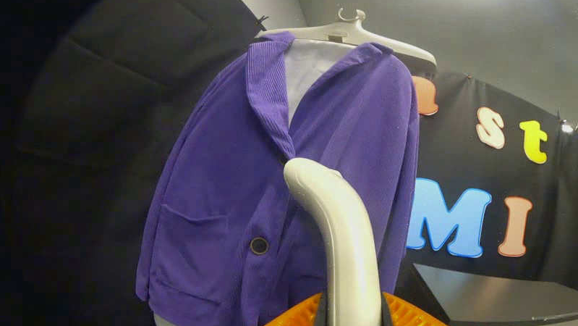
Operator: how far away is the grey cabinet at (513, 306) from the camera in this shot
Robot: About 18.1 cm
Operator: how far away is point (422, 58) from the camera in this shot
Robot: About 35.8 cm
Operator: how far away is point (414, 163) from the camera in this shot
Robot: About 30.0 cm
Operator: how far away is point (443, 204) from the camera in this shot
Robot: About 71.1 cm
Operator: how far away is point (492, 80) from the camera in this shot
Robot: About 158.1 cm
